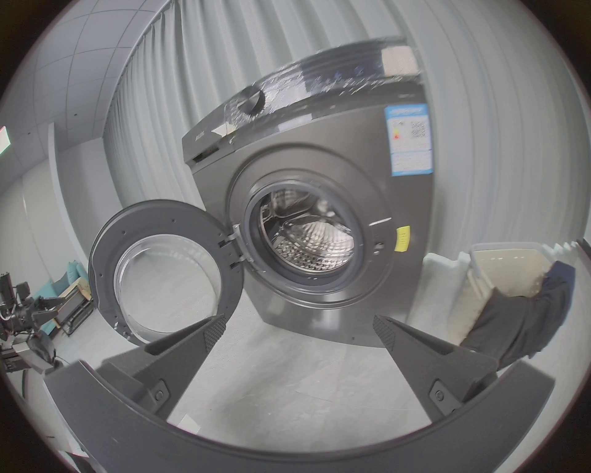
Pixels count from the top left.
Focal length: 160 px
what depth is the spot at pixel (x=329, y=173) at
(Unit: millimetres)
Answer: 281 millimetres.
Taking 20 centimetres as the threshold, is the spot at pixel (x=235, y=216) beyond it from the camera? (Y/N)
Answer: Y.
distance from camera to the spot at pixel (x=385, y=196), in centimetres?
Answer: 25.5 centimetres.
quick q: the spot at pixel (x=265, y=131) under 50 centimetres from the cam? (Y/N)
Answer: Y.
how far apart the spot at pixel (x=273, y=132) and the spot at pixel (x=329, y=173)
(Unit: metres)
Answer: 0.135 metres.
